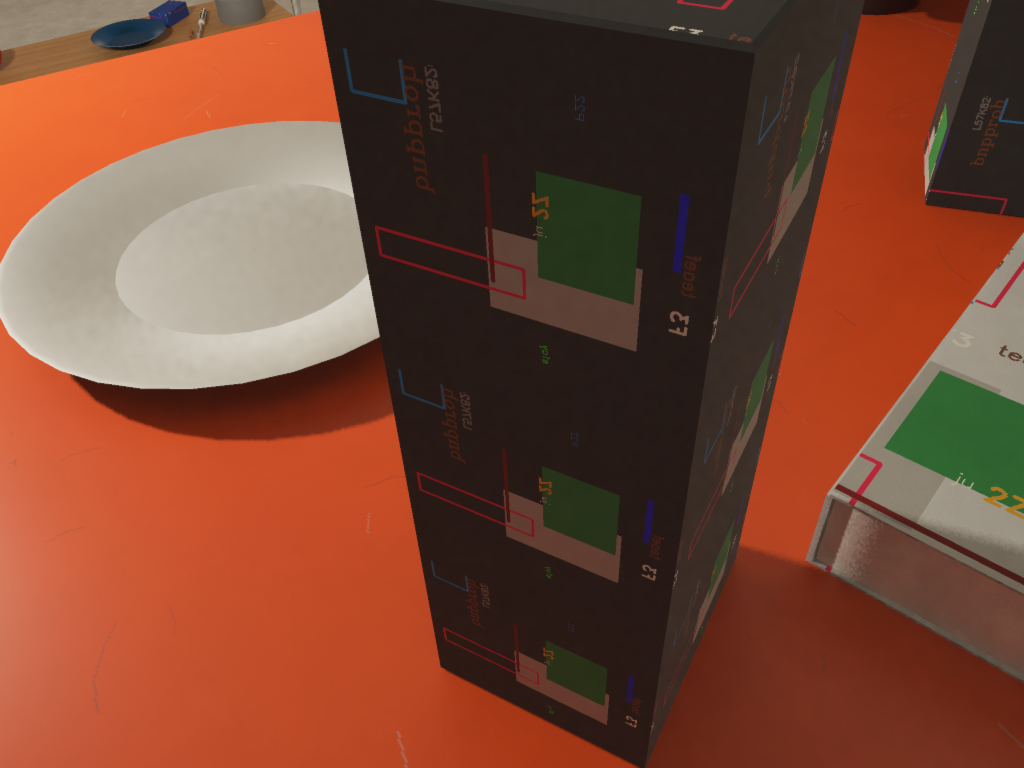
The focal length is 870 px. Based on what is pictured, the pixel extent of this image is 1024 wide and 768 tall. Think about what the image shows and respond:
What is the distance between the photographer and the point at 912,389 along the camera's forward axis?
0.967 feet

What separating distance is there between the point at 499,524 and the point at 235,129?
377mm

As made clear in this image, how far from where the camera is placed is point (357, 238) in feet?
1.410

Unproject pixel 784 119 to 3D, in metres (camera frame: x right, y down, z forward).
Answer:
(0.041, -0.040, 0.132)

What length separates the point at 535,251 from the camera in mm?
140

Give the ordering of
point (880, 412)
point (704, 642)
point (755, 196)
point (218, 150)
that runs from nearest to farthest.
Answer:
point (755, 196) → point (704, 642) → point (880, 412) → point (218, 150)

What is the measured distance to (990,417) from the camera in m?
0.284

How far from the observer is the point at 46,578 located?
0.294m

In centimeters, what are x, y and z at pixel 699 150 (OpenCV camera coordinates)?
(2.5, -3.1, 11.5)

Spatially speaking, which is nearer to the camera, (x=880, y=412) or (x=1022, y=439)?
(x=1022, y=439)

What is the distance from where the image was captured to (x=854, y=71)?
21.86 inches

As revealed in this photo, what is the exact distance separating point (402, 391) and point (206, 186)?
0.336m

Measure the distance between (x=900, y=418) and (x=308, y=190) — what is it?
318 mm

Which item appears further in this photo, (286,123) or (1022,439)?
(286,123)

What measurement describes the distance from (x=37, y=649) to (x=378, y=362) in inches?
6.34

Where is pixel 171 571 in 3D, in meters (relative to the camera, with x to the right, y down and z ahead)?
(-0.115, 0.063, 0.294)

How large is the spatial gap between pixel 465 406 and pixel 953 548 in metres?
0.158

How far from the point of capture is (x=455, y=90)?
5.04 inches

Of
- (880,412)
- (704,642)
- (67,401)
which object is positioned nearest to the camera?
(704,642)

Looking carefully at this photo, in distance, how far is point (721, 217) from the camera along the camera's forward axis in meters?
0.120

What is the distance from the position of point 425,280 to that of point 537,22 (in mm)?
55

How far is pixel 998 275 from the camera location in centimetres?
33.9
